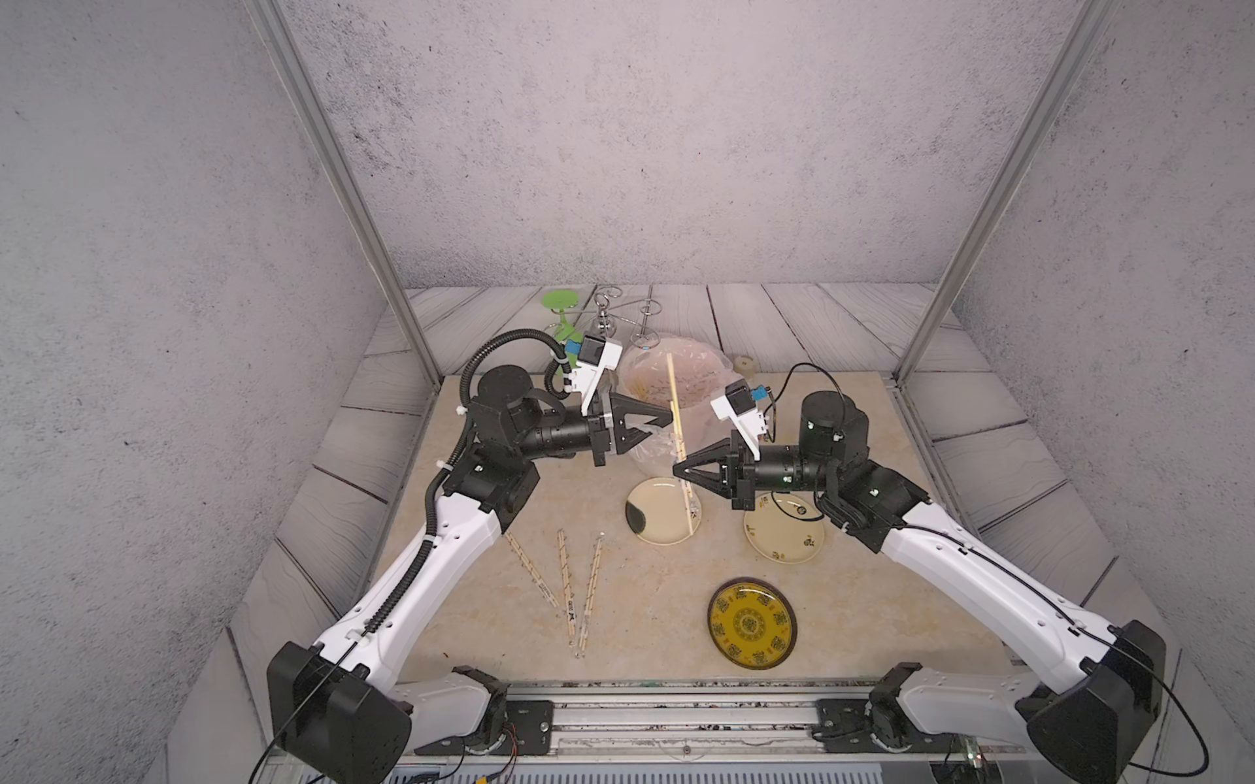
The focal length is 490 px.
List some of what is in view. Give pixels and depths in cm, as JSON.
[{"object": "wrapped chopsticks pair two", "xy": [565, 573], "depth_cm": 90.7}, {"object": "wrapped chopsticks pair one", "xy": [517, 547], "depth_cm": 93.9}, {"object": "wrapped chopsticks pair three", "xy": [580, 646], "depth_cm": 82.3}, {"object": "base mounting rail", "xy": [611, 718], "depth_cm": 76.5}, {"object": "yellow patterned round plate", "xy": [752, 622], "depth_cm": 85.0}]
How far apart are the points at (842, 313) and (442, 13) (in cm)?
93.2
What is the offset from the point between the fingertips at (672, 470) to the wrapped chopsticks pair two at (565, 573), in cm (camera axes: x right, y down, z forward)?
-18.1, 22.1, 27.3
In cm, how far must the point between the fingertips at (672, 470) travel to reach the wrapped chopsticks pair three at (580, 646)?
39.3
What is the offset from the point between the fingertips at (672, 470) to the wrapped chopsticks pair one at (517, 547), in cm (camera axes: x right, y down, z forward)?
-27.6, 18.2, 30.5
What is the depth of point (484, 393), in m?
0.51
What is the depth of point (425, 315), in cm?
113.3
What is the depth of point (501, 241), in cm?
100.6
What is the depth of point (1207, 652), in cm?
59.8
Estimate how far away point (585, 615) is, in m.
0.85
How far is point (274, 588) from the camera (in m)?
0.72
